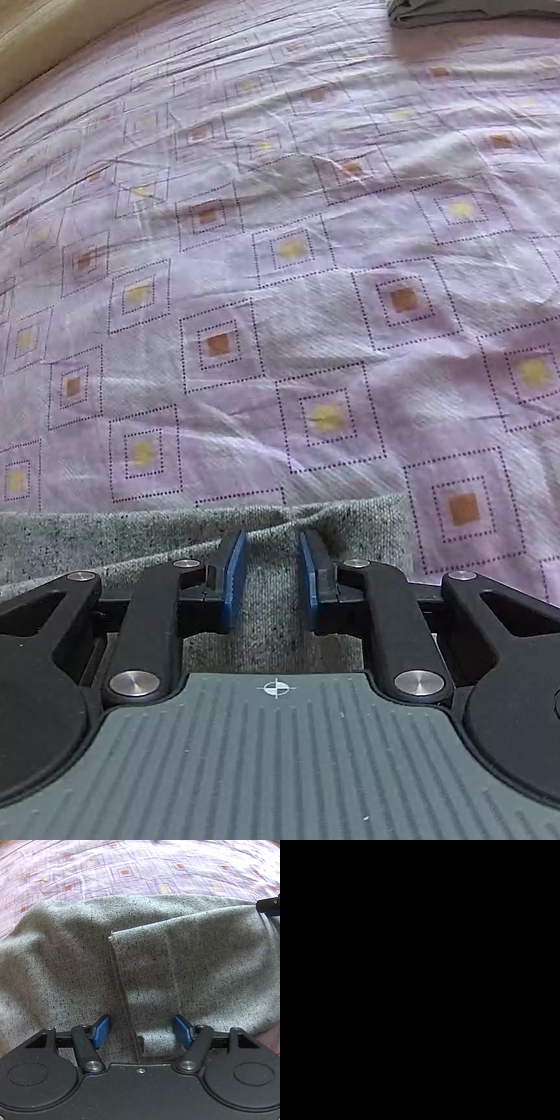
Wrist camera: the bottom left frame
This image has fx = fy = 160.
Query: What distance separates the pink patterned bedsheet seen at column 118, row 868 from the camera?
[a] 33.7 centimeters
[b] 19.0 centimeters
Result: b
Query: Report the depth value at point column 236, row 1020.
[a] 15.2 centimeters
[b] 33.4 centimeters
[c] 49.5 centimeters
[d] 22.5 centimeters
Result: a
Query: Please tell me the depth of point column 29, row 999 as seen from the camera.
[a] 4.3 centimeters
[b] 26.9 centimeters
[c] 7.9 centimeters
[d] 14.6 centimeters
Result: d
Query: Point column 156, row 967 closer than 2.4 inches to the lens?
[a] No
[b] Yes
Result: a
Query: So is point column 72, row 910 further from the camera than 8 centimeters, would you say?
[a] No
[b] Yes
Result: b
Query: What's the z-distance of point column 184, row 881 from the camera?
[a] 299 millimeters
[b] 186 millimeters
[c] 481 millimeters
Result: b
